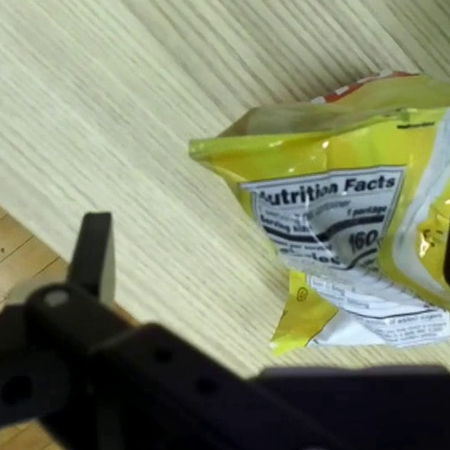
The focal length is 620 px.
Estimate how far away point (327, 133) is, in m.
0.159
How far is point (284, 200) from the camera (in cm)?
16.0
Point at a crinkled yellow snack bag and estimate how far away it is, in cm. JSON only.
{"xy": [349, 171], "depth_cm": 16.3}
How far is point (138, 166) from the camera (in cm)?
25.3
